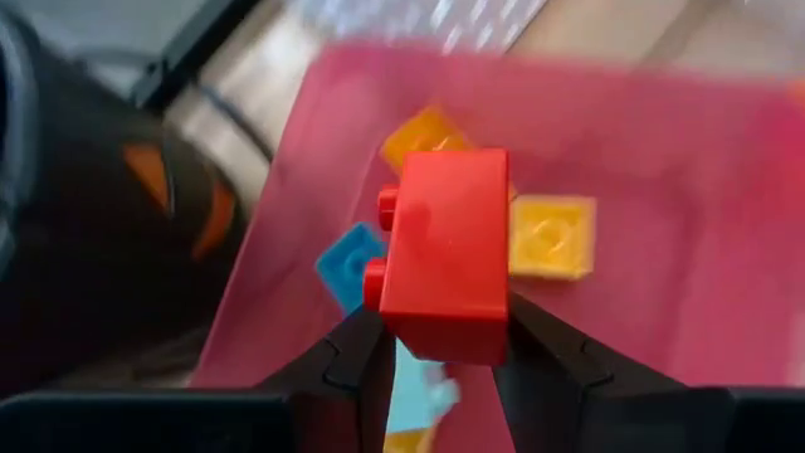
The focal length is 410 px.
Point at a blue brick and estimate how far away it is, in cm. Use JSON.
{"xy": [342, 262], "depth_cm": 20.1}
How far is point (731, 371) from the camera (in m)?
0.167
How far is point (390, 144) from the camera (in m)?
0.208
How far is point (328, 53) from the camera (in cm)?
17.8
